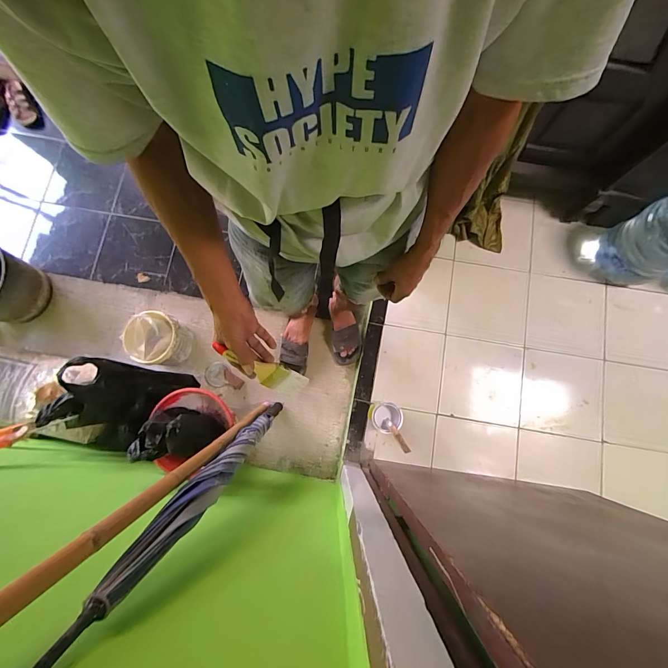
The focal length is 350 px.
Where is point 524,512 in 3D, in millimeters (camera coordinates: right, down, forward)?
(569, 534, 1041)

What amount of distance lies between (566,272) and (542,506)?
920 mm

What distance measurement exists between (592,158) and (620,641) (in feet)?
4.50

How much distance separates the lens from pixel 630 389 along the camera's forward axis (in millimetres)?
1454

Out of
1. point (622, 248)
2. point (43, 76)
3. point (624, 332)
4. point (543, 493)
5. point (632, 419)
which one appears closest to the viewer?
point (43, 76)

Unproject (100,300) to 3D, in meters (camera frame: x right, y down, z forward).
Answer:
(-0.936, -0.133, 1.396)

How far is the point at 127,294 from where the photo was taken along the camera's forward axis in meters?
1.37

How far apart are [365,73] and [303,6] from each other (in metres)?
0.05

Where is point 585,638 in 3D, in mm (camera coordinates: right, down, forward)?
(558, 675, 771)

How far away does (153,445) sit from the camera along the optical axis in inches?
35.88

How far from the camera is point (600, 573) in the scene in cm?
82.6

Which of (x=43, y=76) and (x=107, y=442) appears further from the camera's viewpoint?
(x=107, y=442)

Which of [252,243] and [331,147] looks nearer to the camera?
[331,147]

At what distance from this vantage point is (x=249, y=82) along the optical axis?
8.25 inches

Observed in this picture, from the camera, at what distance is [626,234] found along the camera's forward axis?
125.6cm

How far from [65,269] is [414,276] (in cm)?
145.8

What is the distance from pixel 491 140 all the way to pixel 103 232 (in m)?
1.58

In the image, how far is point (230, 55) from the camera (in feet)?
0.65

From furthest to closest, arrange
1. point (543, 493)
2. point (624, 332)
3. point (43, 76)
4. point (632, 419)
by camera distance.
point (624, 332)
point (632, 419)
point (543, 493)
point (43, 76)

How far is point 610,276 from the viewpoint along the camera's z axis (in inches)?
55.80

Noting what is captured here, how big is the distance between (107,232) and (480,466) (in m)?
1.75

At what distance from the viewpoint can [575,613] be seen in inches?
31.70
